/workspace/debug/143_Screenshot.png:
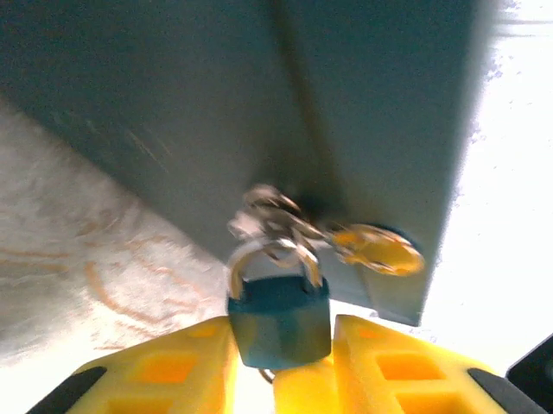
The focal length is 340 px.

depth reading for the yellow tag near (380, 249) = 0.078 m
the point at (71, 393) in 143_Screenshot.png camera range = 0.056 m
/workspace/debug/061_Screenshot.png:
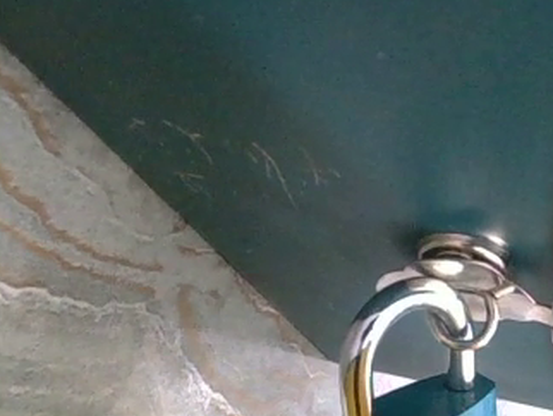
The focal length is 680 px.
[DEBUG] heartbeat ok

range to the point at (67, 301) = 0.086 m
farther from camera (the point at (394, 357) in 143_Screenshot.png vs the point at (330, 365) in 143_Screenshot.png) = The point at (330, 365) in 143_Screenshot.png
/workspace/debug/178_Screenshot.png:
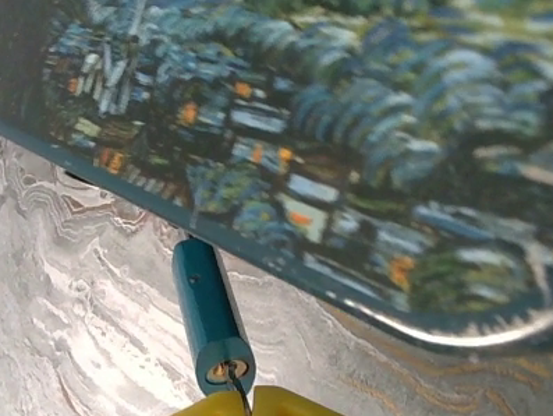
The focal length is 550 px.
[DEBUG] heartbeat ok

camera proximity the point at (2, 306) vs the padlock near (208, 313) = The padlock near (208, 313)
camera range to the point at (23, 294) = 0.257 m
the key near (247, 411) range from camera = 0.083 m
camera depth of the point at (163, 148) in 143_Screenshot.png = 0.077 m
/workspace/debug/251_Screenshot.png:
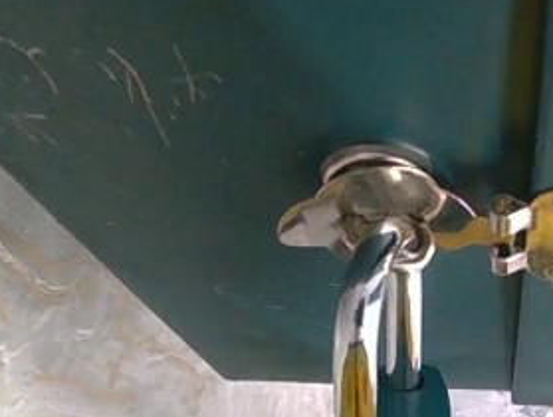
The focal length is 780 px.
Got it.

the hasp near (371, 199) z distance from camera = 0.080 m
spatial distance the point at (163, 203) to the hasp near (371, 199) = 0.031 m
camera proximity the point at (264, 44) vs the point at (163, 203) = The point at (264, 44)
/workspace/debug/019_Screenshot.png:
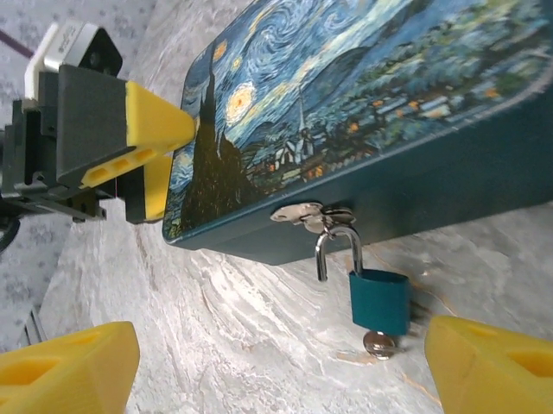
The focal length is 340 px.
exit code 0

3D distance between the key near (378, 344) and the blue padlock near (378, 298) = 0.028 m
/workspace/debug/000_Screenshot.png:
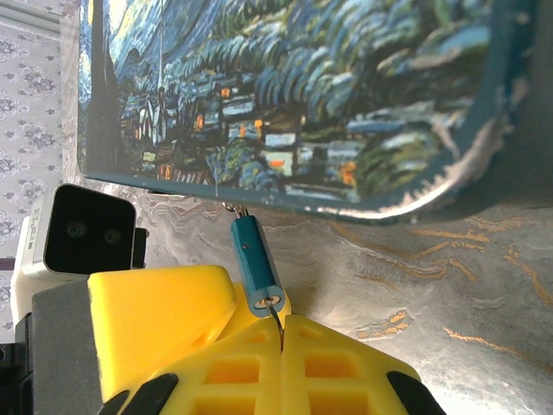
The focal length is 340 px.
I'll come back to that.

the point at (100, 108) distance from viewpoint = 0.125 m
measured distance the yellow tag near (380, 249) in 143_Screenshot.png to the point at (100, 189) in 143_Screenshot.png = 0.077 m
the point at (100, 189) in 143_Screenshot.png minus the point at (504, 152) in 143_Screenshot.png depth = -0.465 m
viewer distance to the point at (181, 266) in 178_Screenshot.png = 0.105 m
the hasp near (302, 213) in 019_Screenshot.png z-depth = 0.125 m
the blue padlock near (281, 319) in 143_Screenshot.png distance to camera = 0.080 m
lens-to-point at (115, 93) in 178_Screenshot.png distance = 0.089 m
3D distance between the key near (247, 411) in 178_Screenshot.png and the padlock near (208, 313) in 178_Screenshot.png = 0.021 m
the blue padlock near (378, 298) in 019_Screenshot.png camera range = 0.136 m
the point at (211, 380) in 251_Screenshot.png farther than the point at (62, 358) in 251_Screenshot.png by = 0.073 m
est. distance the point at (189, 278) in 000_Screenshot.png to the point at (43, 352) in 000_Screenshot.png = 0.049 m
